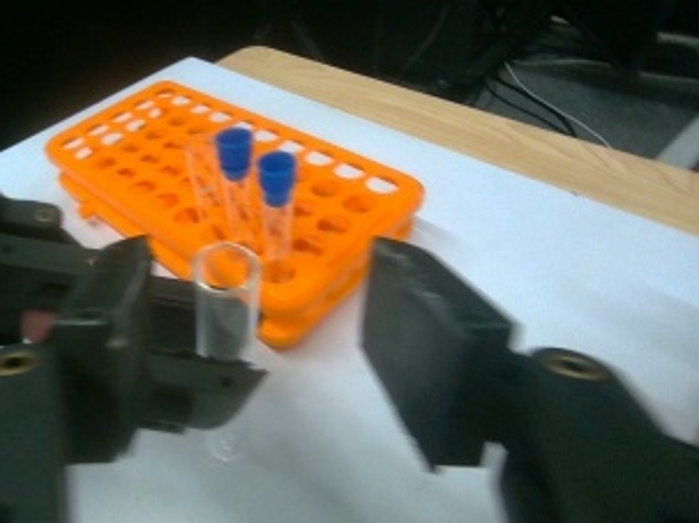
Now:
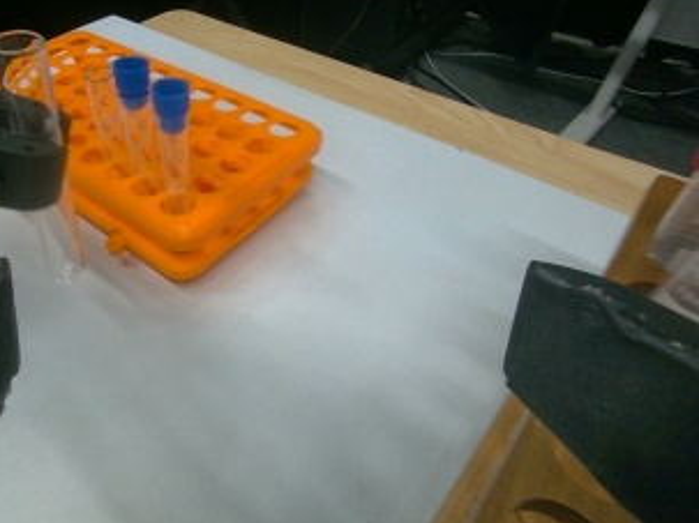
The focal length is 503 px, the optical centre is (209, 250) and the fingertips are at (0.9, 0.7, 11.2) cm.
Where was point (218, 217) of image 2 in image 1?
[320, 284]
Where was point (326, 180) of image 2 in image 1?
[425, 232]
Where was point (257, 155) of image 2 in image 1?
[357, 214]
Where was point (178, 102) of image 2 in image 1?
[285, 178]
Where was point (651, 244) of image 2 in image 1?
out of view
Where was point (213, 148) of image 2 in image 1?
[310, 206]
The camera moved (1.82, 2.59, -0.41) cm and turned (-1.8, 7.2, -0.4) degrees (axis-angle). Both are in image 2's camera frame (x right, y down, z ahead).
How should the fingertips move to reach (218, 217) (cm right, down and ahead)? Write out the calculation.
In image 1: (320, 284)
Lens distortion: small
With the camera's turn undone = (320, 284) rotated by (1.8, -7.2, 0.4) degrees = (255, 268)
Shift in y = 268 - 217 = 51 px
Pixels from centre = 268 - 250 = 18 px
Depth = (focal length × move down - pixels from centre × move ahead) / shift = (503 × 2.59 - 18 × (-0.41)) / 51 = (1302.77 - (-7.38)) / 51 = 1310.15 / 51 = 25.7 cm
Right of the camera = (x - centre x) × depth / focal length = (218 - 209) × 25.7 / 503 = 0.5 cm
Down from the camera = (y - centre y) × depth / focal length = (217 - 250) × 25.7 / 503 = -1.7 cm
From the fingertips = (right, down, depth) - fingertips = (0.5, -1.7, 25.7) - (0.9, 0.7, 11.2) = (-0.4, -2.4, 14.5) cm
Would the fingertips close on that exact spot? no
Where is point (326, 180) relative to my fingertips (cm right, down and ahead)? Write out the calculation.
In image 1: (425, 232)
Lens distortion: small
With the camera's turn undone = (425, 232) rotated by (1.8, -7.2, 0.4) degrees = (354, 219)
Shift in y = 219 - 180 = 39 px
Pixels from centre = 219 - 250 = -31 px
Depth = (focal length × move down - pixels from centre × move ahead) / shift = (503 × 2.59 - (-31) × (-0.41)) / 39 = (1302.77 - 12.71) / 39 = 1290.06 / 39 = 33.1 cm
Right of the camera = (x - centre x) × depth / focal length = (326 - 209) × 33.1 / 503 = 7.7 cm
Down from the camera = (y - centre y) × depth / focal length = (180 - 250) × 33.1 / 503 = -4.6 cm
From the fingertips = (right, down, depth) - fingertips = (7.7, -4.6, 33.1) - (0.9, 0.7, 11.2) = (6.8, -5.3, 21.9) cm
Would the fingertips close on that exact spot? no
